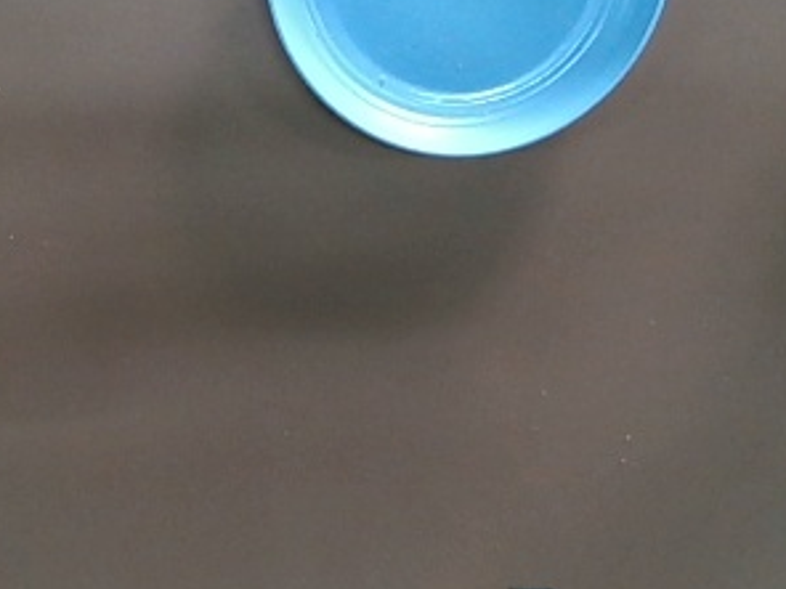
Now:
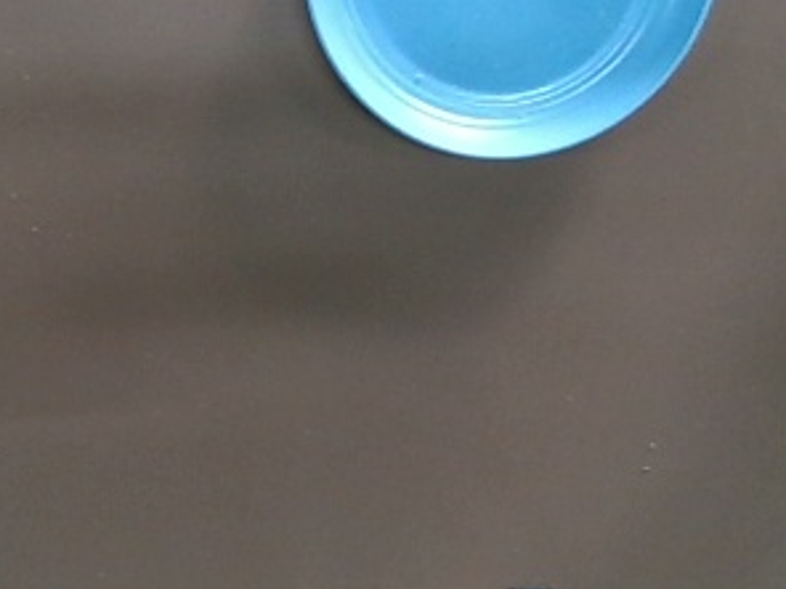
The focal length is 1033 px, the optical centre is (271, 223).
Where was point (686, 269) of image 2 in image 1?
[654, 261]
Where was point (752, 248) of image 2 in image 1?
[719, 238]
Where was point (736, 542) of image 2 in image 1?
[716, 532]
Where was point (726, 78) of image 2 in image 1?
[685, 71]
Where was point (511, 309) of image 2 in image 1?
[483, 305]
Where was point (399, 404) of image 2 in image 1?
[376, 402]
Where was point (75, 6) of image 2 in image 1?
[44, 18]
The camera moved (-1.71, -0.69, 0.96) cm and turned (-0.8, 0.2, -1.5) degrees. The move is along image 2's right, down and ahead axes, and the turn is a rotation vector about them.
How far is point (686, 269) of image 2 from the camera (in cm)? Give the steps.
Same point in image 1: (654, 261)
Lens distortion: small
Without the rotation = (654, 261) rotated by (0.8, -0.2, 1.5) degrees = (649, 256)
Disparity in x = 649 - 686 = -37 px
Pixels from centre = 649 - 271 = 378 px
Depth = (focal length · move right - pixels from centre · move ahead) / disparity = (1033 · (-1.71) - 378 · 0.96) / (-37) = (-1766.43 - 362.88) / (-37) = -2129.31 / (-37) = 57.5 cm
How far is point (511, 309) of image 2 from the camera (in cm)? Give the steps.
Same point in image 1: (483, 305)
Lens distortion: small
Without the rotation = (483, 305) rotated by (0.8, -0.2, 1.5) degrees = (477, 296)
Disparity in x = 477 - 511 = -34 px
Pixels from centre = 477 - 271 = 206 px
Depth = (focal length · move right - pixels from centre · move ahead) / disparity = (1033 · (-1.71) - 206 · 0.96) / (-34) = (-1766.43 - 197.76) / (-34) = -1964.19 / (-34) = 57.8 cm
